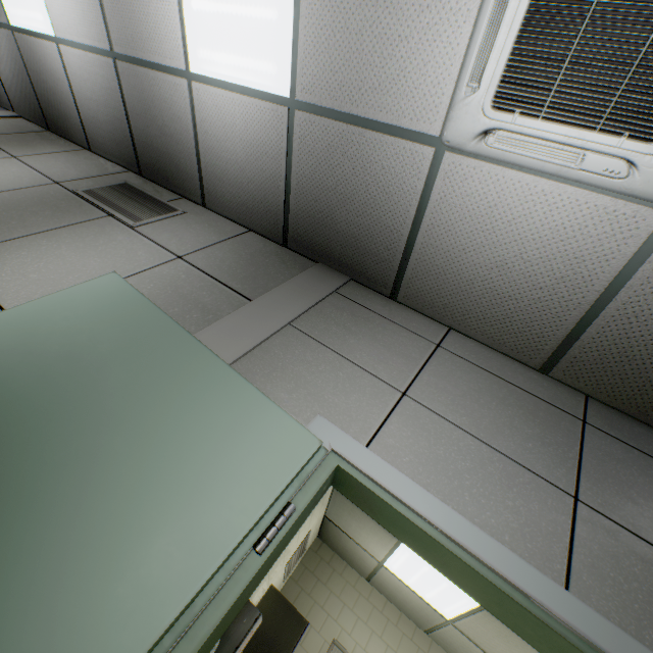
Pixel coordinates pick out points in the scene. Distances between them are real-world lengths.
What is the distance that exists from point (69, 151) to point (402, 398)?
4.62 metres

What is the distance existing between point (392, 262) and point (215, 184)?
5.67 ft

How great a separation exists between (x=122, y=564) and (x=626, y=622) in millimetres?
1602

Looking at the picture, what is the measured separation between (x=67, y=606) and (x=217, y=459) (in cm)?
50

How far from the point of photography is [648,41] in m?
1.10

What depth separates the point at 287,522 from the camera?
116cm

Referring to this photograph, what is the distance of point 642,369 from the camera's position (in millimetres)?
1612

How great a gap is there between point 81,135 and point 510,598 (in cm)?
536

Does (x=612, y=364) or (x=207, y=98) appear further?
(x=207, y=98)

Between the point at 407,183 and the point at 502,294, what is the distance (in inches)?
32.5

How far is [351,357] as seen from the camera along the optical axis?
6.02 ft

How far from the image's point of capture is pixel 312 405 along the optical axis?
5.12 feet

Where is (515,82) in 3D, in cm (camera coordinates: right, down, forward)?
(78, -100, 134)

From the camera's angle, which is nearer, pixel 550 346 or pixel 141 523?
pixel 141 523

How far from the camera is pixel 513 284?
177 cm

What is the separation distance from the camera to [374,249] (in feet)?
7.16

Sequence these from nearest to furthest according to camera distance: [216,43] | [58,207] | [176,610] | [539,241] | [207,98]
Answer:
[176,610], [539,241], [216,43], [207,98], [58,207]

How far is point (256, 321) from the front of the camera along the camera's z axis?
1923mm

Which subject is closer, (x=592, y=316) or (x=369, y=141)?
(x=592, y=316)

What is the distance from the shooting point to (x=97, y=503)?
101 centimetres

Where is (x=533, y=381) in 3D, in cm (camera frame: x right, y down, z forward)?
(119, 31, 188)

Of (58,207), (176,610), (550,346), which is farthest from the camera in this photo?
(58,207)

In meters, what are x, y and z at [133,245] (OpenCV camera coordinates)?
(-1.44, -0.61, 2.44)
